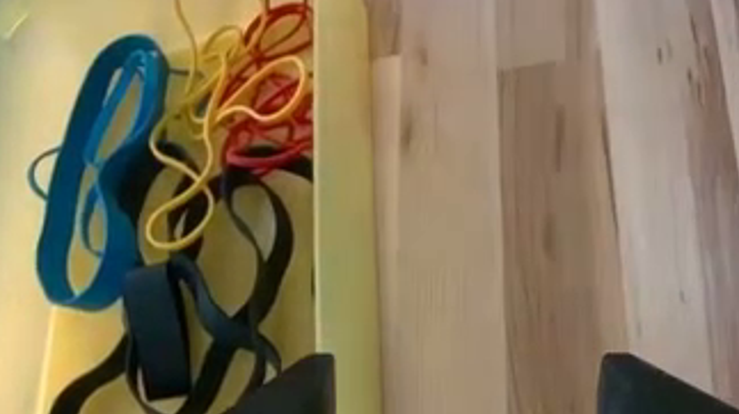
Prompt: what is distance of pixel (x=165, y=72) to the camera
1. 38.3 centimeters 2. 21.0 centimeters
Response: 1

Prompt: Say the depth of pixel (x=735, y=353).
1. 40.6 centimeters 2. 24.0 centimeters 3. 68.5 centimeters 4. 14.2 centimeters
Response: 2

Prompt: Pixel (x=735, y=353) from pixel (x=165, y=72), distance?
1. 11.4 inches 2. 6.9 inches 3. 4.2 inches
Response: 1

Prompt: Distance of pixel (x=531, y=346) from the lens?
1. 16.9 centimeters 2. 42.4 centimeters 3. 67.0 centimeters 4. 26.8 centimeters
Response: 4

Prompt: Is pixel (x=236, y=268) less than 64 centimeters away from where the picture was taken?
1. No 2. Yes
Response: 2

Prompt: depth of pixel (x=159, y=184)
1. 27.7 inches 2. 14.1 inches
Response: 2

